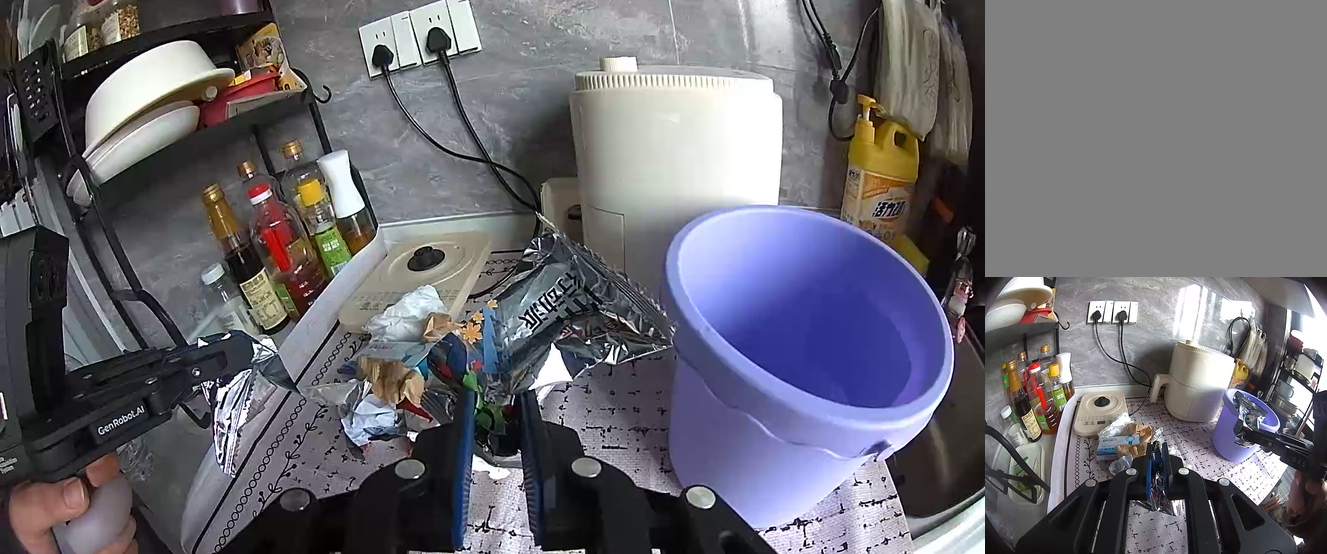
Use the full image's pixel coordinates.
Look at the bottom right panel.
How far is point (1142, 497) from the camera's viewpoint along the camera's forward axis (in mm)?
65

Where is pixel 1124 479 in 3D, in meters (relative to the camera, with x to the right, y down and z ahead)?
(-0.019, 0.040, 0.071)

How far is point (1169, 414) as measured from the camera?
48.1 centimetres

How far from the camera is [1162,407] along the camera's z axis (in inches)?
20.35

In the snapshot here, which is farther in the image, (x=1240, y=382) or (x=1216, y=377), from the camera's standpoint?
(x=1240, y=382)

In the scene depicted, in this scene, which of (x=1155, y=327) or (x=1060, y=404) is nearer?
(x=1060, y=404)

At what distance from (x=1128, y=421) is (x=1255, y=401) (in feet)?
1.364

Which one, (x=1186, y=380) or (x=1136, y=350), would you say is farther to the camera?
(x=1136, y=350)

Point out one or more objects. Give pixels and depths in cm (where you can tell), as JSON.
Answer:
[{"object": "purple bucket", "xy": [1226, 426], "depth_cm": 30.7}, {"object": "white appliance", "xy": [1199, 383], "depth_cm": 36.8}, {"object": "patterned mat", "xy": [1199, 439], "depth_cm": 39.8}, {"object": "crumpled foil wrapper", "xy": [1160, 499]}, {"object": "silver snack bag", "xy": [1249, 413], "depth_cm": 18.1}]

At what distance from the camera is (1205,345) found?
52.7 centimetres

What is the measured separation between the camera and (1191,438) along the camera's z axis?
396 millimetres

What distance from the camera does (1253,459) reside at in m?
0.339

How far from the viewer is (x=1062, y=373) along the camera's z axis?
34.2 cm

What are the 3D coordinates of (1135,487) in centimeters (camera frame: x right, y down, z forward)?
(-1.2, 4.5, 6.9)

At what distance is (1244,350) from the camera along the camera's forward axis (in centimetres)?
55.3

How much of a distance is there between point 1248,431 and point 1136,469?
175 millimetres

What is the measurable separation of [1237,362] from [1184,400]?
0.451 m

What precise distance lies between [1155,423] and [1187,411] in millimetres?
112
